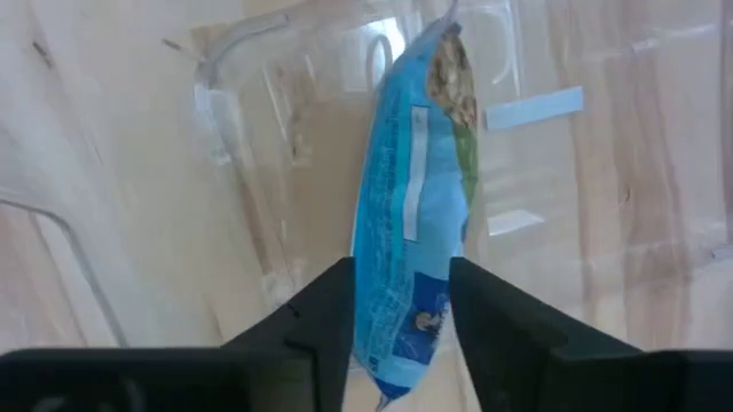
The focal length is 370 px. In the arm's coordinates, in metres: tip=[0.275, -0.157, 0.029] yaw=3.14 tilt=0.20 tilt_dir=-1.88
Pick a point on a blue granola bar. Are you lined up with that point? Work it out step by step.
Blue granola bar: at (408, 182)
Going straight down, the gripper lands at: (398, 260)
Gap right in the picture ≈ 0.003 m
Gap up in the picture ≈ 0.025 m
Picture right, in the arm's axes = (cos(yaw), sin(yaw)) = (cos(3.14), sin(3.14)) = (-1.000, 0.002)
Picture up, in the arm's axes = (-sin(yaw), cos(yaw)) = (-0.002, -1.000)
Move = gap right × picture right + gap up × picture up = 0.003 × (-1.000, 0.002) + 0.025 × (-0.002, -1.000) = (-0.003, -0.025) m
New position = tip + move = (0.275, -0.157) + (-0.003, -0.025) = (0.272, -0.182) m
Distance to move = √((-0.003)² + (-0.025)²) = 0.025 m
Lined up (within 0.02 m)? 0.025 ≥ 0.02, so no
